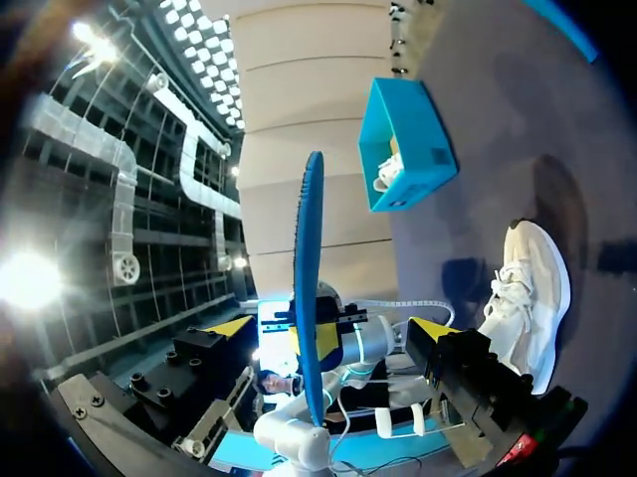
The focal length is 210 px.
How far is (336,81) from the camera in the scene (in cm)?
180.0

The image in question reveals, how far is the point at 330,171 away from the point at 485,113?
169.0cm

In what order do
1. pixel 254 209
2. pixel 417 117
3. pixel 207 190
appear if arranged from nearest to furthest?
pixel 417 117 → pixel 254 209 → pixel 207 190

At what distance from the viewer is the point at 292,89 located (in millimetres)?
1796

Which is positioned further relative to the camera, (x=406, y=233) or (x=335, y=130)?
(x=335, y=130)

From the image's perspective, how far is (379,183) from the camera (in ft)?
2.15

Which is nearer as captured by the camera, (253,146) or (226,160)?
(253,146)

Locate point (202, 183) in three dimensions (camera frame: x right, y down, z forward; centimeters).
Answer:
(-381.6, -180.4, 512.1)

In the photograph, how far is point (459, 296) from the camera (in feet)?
1.47

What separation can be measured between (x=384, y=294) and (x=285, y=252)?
113.3cm

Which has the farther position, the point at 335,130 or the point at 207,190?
the point at 207,190

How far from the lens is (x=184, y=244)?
186.50 inches

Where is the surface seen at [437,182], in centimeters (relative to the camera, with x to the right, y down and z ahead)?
(25.9, -15.4, 45.6)

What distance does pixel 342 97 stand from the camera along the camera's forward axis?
1.91m

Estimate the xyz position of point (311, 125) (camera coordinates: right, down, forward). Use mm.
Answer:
(-236, -1311, 2035)

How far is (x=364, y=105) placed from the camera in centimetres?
198.1

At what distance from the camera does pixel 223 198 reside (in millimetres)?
6168

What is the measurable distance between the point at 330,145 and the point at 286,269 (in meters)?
1.34

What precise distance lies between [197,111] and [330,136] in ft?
17.01

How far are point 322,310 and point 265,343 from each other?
182.2 cm

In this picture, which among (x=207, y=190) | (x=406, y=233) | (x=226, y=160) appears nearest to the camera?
(x=406, y=233)

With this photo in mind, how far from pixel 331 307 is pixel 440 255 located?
40.6cm

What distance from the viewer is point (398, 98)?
407 mm
